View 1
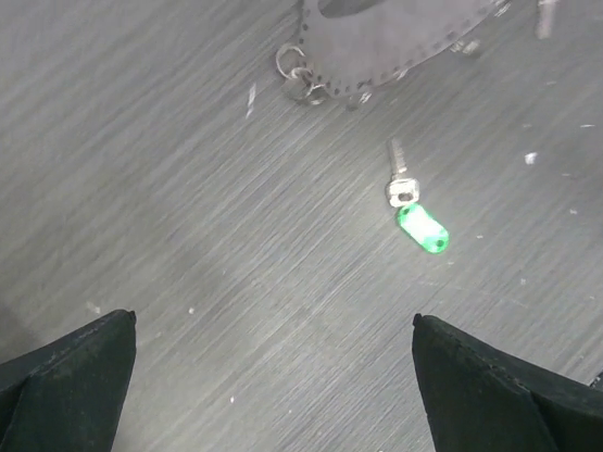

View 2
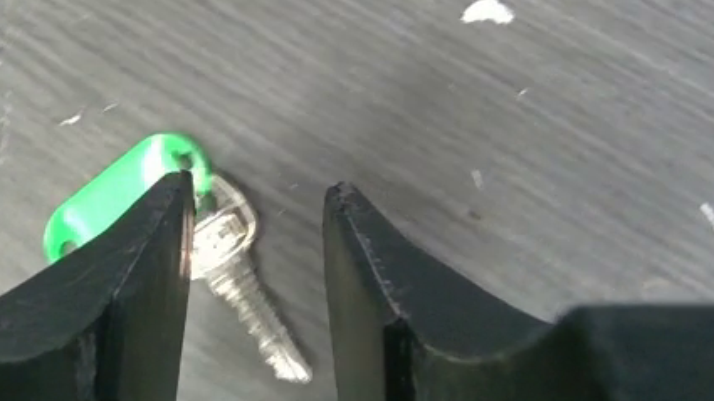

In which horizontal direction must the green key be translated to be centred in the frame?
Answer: right
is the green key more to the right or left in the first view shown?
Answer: right
